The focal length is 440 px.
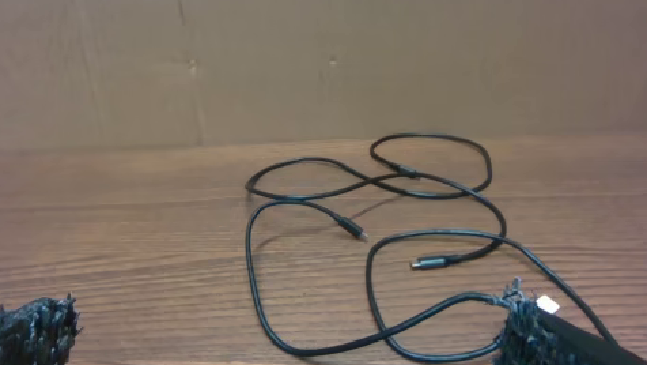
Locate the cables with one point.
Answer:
(434, 262)

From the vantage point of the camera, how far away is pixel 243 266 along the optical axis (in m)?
0.40

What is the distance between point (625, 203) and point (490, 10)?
269 mm

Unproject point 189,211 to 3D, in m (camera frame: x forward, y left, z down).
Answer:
(0.480, 0.148, 0.032)

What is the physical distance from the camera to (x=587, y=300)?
353 millimetres

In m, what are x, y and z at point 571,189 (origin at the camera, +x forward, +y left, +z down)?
(0.492, -0.265, 0.007)

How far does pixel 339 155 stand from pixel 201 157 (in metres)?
0.19

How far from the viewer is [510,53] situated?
0.58m

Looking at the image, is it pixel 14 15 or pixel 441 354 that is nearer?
pixel 441 354

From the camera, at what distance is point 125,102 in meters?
0.61

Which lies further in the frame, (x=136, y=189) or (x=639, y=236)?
(x=136, y=189)

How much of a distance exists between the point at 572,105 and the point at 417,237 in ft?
1.13

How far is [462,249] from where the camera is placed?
0.41 m

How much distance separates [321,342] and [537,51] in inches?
18.53

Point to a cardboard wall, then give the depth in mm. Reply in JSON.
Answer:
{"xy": [405, 11], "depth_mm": 554}

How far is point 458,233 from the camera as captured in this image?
42.7cm

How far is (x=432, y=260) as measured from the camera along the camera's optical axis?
38.9cm

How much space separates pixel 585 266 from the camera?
38.5 centimetres

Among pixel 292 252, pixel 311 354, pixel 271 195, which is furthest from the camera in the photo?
pixel 271 195
